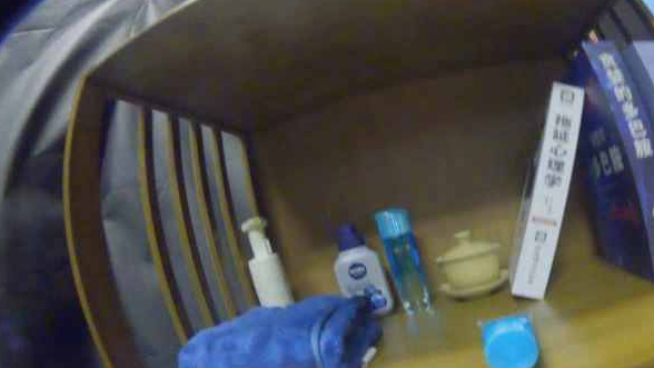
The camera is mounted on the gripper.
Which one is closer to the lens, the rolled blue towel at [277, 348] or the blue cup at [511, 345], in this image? It's the blue cup.
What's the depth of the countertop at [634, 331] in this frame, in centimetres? Somewhere near 14.2 cm.
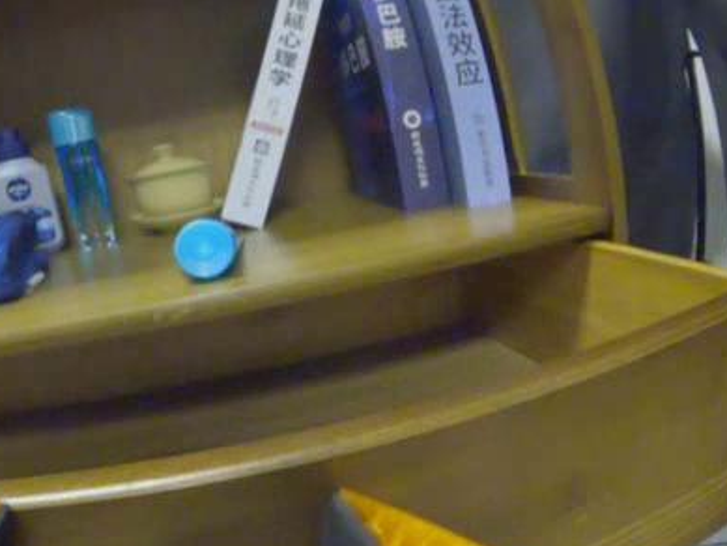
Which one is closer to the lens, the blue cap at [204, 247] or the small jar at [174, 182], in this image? It's the blue cap.
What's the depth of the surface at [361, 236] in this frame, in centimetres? Somewhere near 37.3 cm.
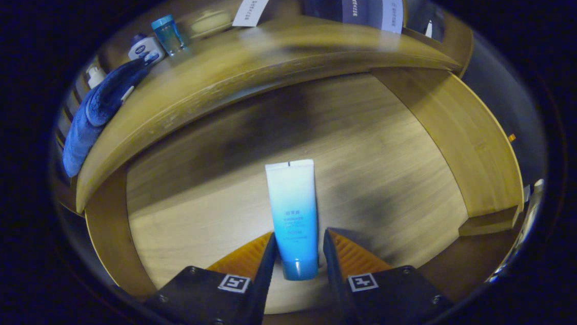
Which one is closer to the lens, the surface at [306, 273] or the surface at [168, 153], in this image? It's the surface at [306, 273].
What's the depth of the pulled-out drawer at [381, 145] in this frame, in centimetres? Somewhere near 16.9 cm.
